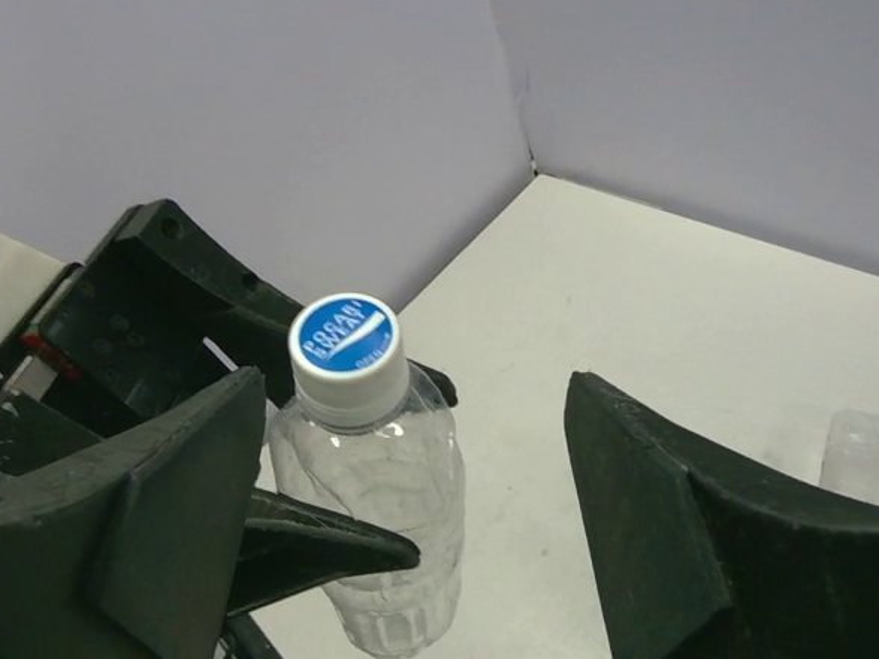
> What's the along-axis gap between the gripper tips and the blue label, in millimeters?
19mm in the pointing direction.
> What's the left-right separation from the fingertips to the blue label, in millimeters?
Probably 18mm left.
